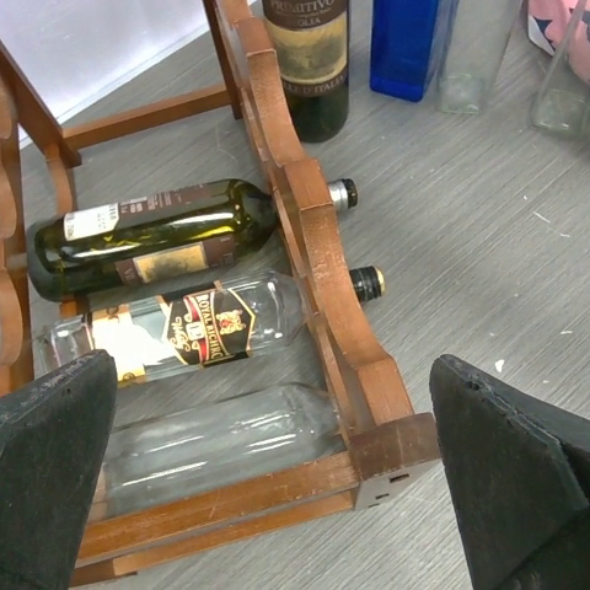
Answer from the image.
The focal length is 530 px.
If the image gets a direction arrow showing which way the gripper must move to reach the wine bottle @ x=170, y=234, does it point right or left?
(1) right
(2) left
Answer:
(2)
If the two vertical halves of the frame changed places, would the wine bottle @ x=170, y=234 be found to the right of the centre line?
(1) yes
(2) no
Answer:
(1)
